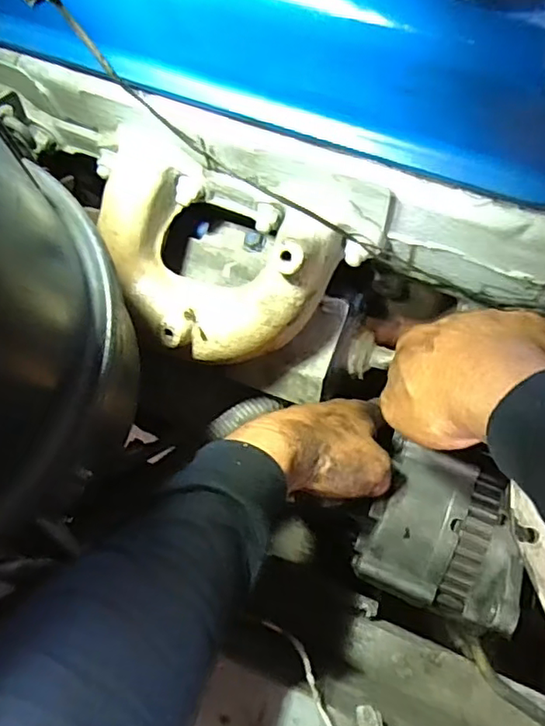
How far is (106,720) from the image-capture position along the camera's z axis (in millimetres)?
221

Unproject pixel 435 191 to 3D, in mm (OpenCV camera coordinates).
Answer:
(91, -96, 323)

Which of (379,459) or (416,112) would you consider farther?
(379,459)

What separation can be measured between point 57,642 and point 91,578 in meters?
0.030

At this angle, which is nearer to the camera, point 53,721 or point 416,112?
point 53,721

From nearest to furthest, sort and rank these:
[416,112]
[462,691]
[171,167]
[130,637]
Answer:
[130,637] → [416,112] → [171,167] → [462,691]

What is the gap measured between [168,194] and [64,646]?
0.279 m

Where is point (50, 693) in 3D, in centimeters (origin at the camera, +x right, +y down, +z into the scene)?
(-8.2, 12.3, 21.6)

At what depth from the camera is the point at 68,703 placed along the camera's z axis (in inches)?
8.56

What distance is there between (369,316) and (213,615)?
29.0cm

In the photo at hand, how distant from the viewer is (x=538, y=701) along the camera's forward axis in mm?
475

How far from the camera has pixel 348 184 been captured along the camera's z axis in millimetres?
331

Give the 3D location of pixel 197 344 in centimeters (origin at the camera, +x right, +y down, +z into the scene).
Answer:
(-4.9, -1.2, 38.1)

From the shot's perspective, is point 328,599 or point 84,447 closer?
point 84,447

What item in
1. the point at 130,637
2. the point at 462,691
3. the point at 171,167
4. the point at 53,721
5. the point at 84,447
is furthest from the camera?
the point at 462,691

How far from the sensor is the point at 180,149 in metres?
0.375

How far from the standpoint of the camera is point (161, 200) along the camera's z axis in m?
0.390

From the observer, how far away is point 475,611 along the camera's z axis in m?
0.406

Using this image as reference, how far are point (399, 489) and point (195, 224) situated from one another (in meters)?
0.249

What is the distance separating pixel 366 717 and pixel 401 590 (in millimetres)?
86

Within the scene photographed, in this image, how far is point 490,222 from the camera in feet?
1.050

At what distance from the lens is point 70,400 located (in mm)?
246

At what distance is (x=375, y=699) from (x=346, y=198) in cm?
34.7
